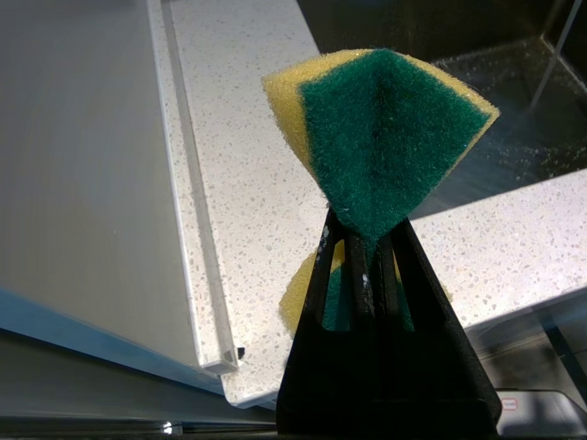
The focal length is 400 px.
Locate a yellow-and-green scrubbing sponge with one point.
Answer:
(384, 134)

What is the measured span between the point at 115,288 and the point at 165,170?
0.157 m

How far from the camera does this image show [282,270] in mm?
325

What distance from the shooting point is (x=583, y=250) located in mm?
301

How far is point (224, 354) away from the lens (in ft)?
0.890

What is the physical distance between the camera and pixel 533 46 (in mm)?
655

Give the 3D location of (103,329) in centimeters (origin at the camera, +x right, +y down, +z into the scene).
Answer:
(-7.5, 4.4, 16.4)

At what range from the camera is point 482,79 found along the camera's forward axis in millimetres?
645

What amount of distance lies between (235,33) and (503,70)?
0.458 meters

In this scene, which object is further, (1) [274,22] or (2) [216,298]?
(1) [274,22]

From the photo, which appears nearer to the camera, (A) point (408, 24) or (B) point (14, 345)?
(B) point (14, 345)

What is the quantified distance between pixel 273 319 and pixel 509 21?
0.638 metres

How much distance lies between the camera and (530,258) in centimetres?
30.3

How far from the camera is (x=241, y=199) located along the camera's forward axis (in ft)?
1.186

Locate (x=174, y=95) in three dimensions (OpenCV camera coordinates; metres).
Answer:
(-0.112, -0.119, 0.391)

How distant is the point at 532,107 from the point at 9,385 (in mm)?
707

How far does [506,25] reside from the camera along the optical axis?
63.3cm

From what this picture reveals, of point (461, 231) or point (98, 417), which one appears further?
point (461, 231)
